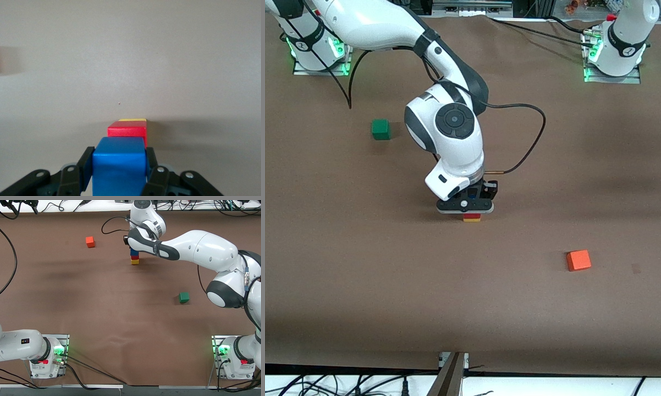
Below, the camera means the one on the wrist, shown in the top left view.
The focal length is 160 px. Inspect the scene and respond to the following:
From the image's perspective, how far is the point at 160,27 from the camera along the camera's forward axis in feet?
0.924

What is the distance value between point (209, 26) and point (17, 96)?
15.13 inches

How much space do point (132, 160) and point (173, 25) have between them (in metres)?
0.245

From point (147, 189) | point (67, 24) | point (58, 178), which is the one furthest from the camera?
point (67, 24)

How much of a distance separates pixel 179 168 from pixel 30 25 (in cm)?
39.1

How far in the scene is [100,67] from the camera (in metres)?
0.293

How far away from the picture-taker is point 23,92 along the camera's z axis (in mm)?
308

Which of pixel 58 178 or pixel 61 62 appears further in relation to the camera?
pixel 61 62

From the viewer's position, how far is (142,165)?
13.7 cm

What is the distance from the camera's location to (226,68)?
27.4cm

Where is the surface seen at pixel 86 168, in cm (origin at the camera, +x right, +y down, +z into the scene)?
(-3.7, 5.7, 12.8)

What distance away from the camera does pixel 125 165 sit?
13.8 centimetres

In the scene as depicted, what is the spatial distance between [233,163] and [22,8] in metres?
0.488

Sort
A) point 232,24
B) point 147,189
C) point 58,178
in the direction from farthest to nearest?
point 232,24 → point 58,178 → point 147,189

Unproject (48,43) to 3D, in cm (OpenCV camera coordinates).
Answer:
(-15.9, -10.7, 30.1)

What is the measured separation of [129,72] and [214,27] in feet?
0.549

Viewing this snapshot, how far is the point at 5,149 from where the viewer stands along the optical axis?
315mm

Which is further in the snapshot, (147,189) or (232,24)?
(232,24)

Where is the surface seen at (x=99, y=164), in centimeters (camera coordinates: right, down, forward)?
(-2.8, 5.8, 13.7)

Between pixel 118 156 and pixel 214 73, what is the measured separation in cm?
23.1

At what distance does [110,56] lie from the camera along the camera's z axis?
29.1cm

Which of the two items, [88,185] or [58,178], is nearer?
[58,178]

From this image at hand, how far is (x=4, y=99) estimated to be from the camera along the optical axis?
1.024ft
